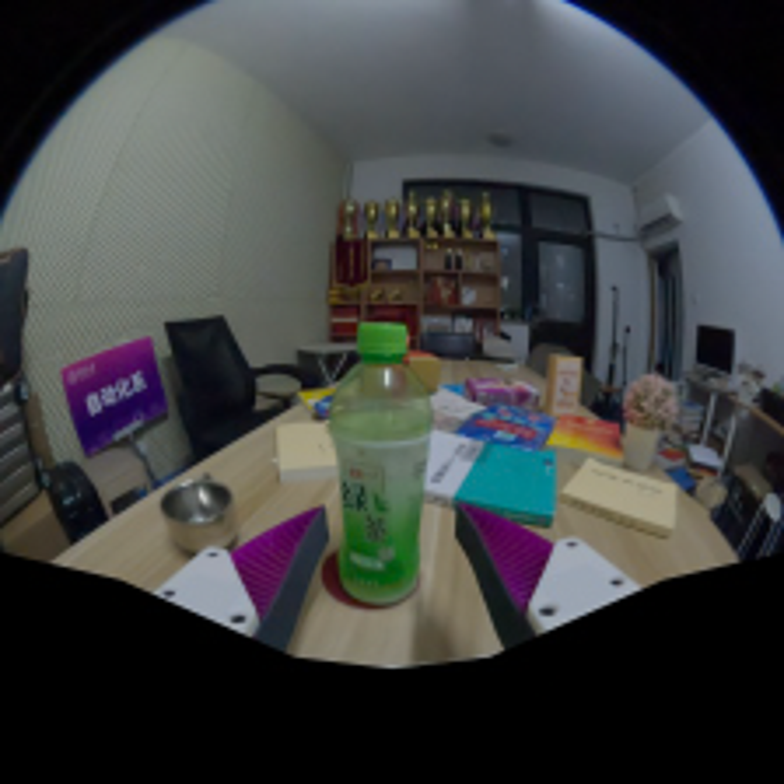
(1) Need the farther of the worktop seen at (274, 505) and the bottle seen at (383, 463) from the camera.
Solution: worktop
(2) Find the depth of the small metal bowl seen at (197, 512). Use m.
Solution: 0.247
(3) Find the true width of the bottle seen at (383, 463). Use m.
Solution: 0.048
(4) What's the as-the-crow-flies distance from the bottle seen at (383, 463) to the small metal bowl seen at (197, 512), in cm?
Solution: 23.3
